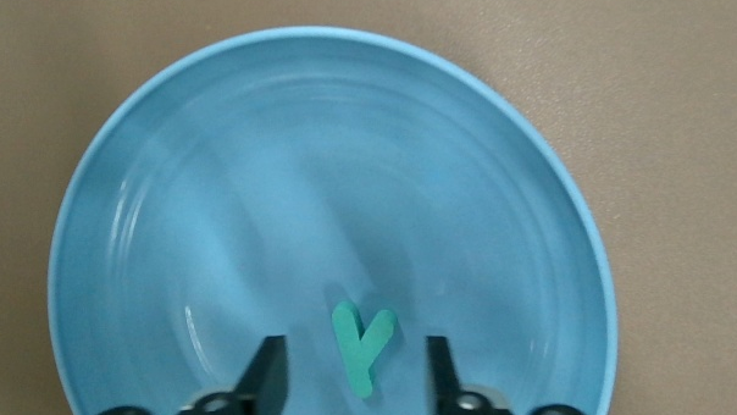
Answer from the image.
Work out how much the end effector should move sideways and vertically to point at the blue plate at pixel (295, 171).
left by 22 mm; up by 65 mm
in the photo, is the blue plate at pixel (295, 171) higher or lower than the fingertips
higher
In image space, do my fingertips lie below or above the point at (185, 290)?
below
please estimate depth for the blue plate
172 mm
